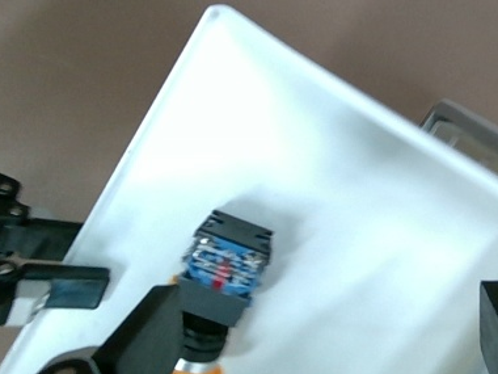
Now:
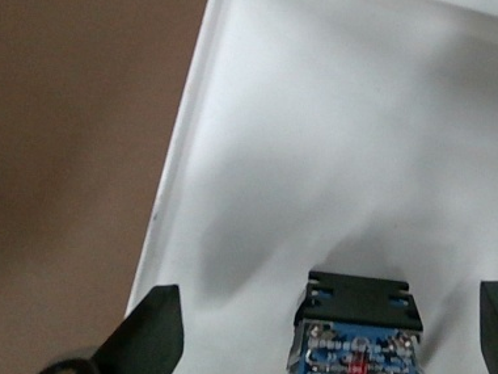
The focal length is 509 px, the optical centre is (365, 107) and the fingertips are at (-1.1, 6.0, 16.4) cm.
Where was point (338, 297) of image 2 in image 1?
[225, 226]
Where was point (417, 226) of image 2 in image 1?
[291, 202]
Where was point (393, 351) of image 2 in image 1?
[247, 263]
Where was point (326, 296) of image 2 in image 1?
[218, 224]
